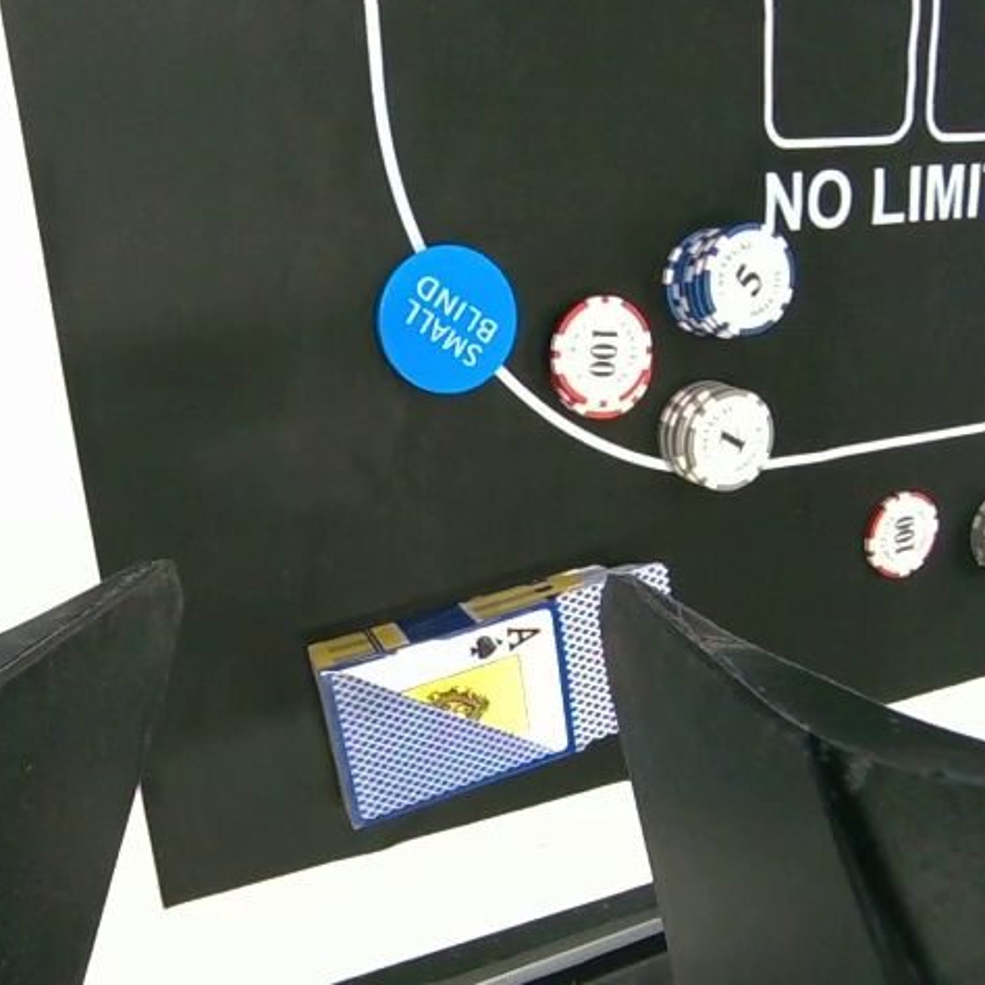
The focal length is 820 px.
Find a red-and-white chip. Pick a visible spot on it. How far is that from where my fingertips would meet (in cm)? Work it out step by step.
Where the fingertips would meet: pixel (385, 589), depth ~ 14.9 cm
Red-and-white chip: pixel (599, 341), depth ~ 29.5 cm
Forward = object depth - fingertip depth = 29.5 - 14.9 = 14.6 cm
Right of the fingertips ~ 7.2 cm
Down from the fingertips ~ -7.2 cm
Total distance = sqrt(forward**2 + right**2 + down**2) = sqrt(14.6**2 + 7.2**2 + (-7.2)**2) = 17.8 cm
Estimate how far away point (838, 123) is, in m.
0.317
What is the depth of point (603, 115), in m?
0.288
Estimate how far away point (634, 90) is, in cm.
29.0
